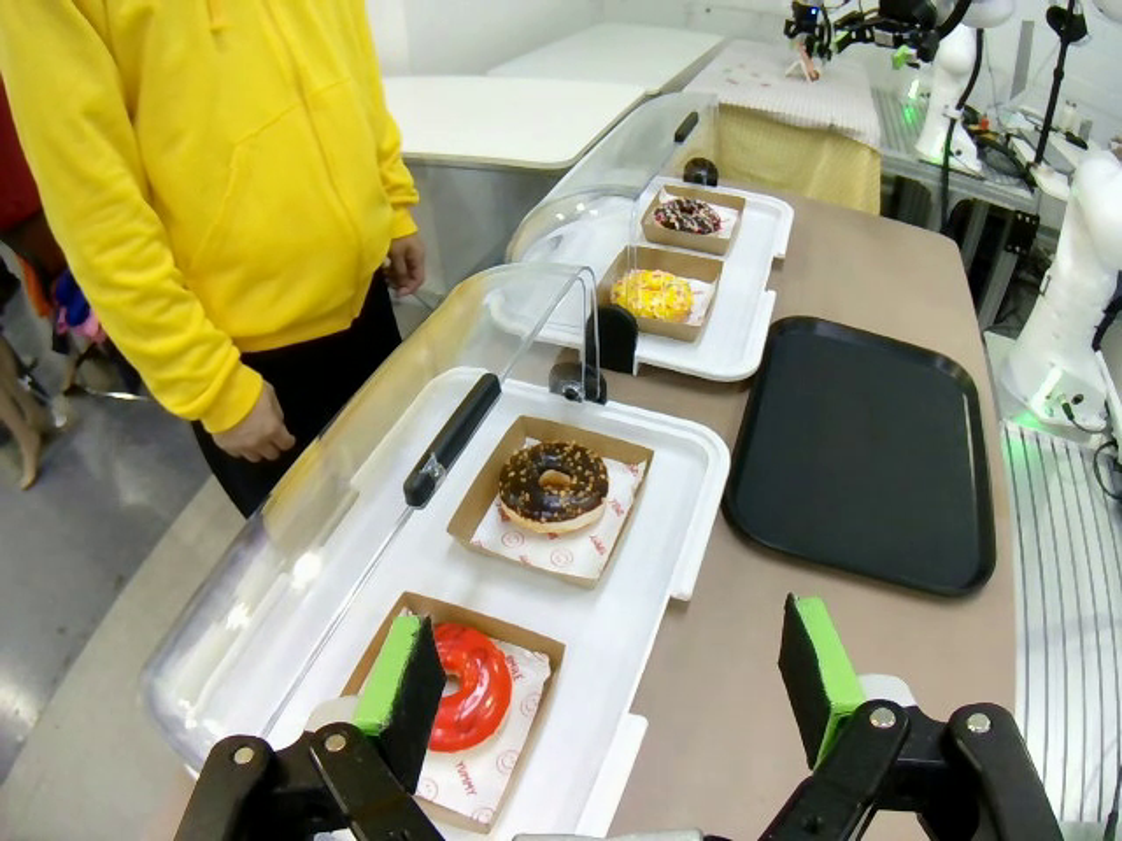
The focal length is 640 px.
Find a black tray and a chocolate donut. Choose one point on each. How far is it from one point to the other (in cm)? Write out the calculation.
Black tray: pixel (859, 463), depth ≈ 57.0 cm
Chocolate donut: pixel (554, 480), depth ≈ 53.1 cm
Gap across the image ≈ 29.5 cm
Depth gap = 57.0 − 53.1 = 3.9 cm
Distance = √(gap across the image² + depth gap²) = √(29.5² + 3.9²) = 29.8 cm
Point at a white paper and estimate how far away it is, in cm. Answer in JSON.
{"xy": [579, 552], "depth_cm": 50.7}
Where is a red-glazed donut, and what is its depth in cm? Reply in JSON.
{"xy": [468, 713], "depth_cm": 38.4}
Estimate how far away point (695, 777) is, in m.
0.378
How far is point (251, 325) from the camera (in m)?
0.628
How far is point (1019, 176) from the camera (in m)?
1.182
